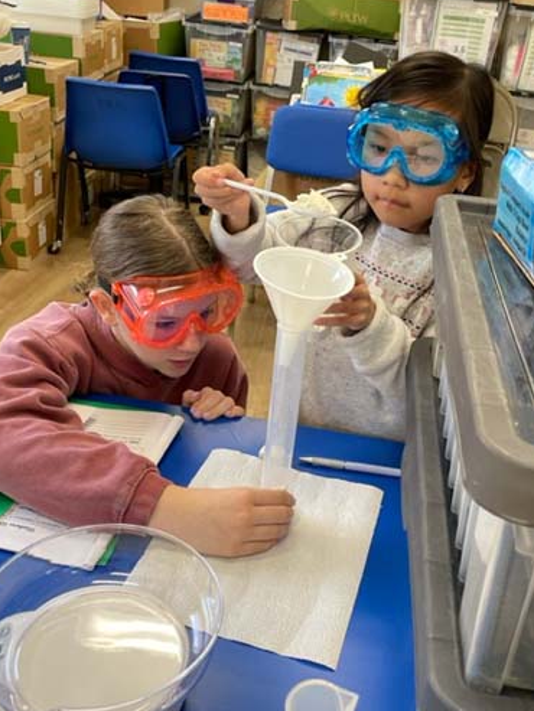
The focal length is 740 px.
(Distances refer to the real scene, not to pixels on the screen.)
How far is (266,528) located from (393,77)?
0.78m

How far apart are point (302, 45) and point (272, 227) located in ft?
12.3

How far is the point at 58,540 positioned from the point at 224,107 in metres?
4.37

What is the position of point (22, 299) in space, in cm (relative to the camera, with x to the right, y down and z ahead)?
(-106, -24, 319)

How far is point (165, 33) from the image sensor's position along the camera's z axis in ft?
15.2

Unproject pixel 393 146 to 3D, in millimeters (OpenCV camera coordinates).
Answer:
(191, -317, 1109)

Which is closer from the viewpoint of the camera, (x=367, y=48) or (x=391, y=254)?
(x=391, y=254)

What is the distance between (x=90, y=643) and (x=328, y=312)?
46 centimetres

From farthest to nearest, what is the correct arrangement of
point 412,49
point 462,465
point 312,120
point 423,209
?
point 412,49
point 312,120
point 423,209
point 462,465

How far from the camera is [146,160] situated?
3.56m

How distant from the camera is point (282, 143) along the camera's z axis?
2546 millimetres

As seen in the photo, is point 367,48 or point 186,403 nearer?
point 186,403

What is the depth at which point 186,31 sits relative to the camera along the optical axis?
186 inches

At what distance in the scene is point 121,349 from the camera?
3.65ft

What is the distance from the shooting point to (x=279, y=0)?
15.7 ft

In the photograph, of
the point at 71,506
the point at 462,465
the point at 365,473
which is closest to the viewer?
the point at 462,465

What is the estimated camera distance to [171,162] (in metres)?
3.70

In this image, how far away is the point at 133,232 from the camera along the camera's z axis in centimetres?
104

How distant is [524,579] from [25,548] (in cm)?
50

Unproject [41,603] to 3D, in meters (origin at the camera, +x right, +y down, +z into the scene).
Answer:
(-0.21, 0.23, 0.70)

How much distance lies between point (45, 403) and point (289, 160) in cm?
186

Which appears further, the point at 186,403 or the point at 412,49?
the point at 412,49

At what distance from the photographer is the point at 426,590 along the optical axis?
509mm
